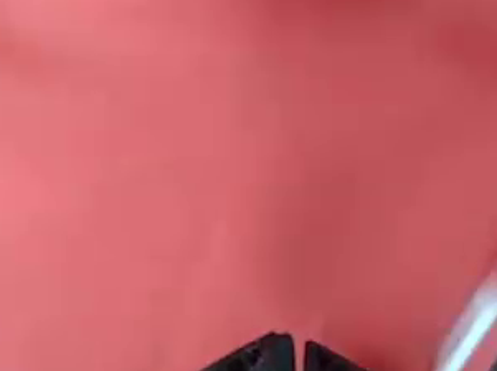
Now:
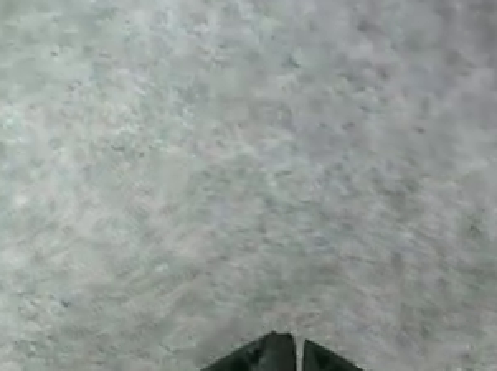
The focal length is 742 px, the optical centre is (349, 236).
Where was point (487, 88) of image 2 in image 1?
out of view
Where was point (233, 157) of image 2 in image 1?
out of view
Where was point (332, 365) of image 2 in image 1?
on the gripper
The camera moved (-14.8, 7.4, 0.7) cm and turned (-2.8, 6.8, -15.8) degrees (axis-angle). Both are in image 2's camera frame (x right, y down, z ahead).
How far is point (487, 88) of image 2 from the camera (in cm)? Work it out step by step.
Same point in image 1: out of view, so can't triangulate
Depth ≈ 18.9 cm
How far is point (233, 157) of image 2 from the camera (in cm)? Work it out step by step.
Same point in image 1: out of view, so can't triangulate
Depth ≈ 19.8 cm
